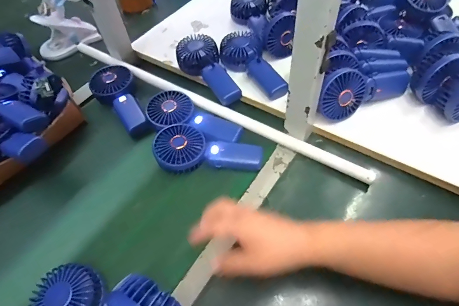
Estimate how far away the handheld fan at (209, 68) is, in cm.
61.3
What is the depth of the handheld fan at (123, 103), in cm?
61.4
